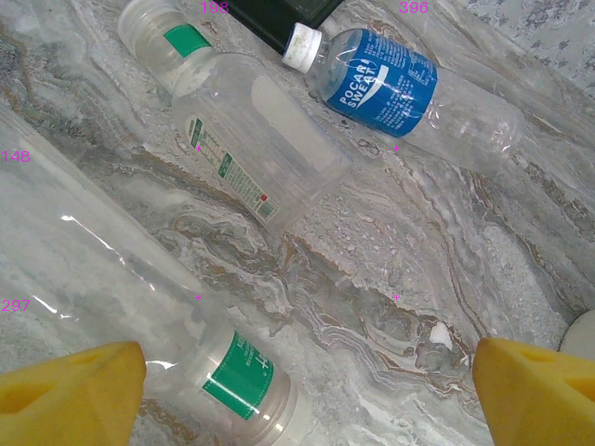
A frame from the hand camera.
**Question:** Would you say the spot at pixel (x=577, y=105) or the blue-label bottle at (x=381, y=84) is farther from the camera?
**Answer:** the spot at pixel (x=577, y=105)

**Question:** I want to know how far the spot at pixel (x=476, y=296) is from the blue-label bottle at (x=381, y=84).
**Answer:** approx. 188 millimeters

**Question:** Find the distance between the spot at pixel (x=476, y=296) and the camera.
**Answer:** approx. 302 millimeters

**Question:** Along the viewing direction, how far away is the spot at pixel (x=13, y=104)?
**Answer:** approx. 210 millimeters

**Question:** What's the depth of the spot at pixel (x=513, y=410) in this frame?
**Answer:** approx. 77 millimeters

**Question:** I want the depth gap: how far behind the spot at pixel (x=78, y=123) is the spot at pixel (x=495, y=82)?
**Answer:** approx. 205 millimeters

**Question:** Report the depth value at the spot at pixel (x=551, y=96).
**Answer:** approx. 468 millimeters

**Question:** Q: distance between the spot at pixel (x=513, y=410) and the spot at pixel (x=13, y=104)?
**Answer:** approx. 273 millimeters

